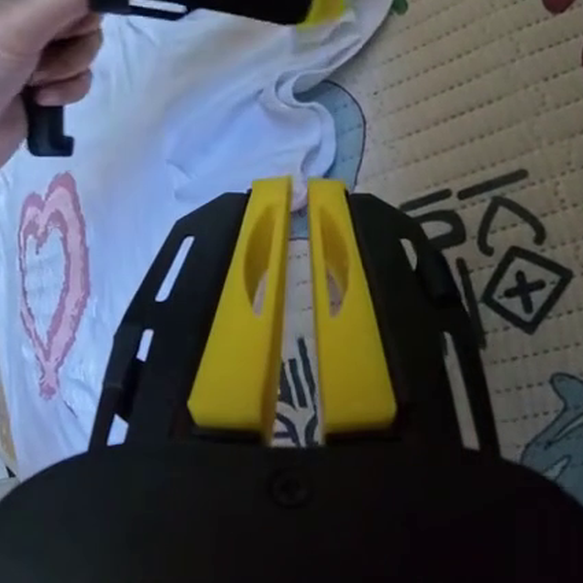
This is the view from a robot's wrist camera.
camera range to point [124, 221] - 258 mm
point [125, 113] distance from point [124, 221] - 83 mm
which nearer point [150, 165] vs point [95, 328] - point [150, 165]
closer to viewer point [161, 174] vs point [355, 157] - point [355, 157]
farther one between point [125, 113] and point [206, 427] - point [125, 113]
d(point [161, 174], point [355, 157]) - 134 mm
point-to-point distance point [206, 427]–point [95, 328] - 273 mm
